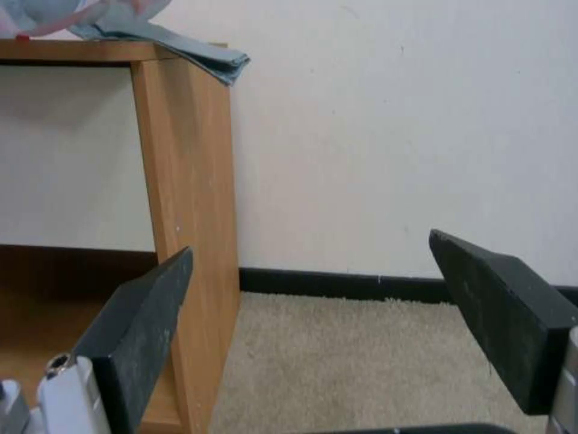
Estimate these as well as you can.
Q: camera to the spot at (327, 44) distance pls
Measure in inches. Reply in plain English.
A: The z-distance from the camera to the spot at (327, 44) is 24 inches.
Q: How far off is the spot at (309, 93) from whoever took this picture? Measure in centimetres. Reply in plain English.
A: The estimated depth of the spot at (309, 93) from the camera is 63 centimetres.
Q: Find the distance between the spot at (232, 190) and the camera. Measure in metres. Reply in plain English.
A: In camera coordinates, the spot at (232, 190) has a depth of 0.64 metres.
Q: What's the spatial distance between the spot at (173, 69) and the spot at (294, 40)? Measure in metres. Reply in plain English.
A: From the spot at (173, 69) to the spot at (294, 40) it is 0.33 metres.
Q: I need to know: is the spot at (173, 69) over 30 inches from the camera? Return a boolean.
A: false
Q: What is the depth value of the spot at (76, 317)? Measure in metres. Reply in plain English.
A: In this image, the depth of the spot at (76, 317) is roughly 0.59 metres.
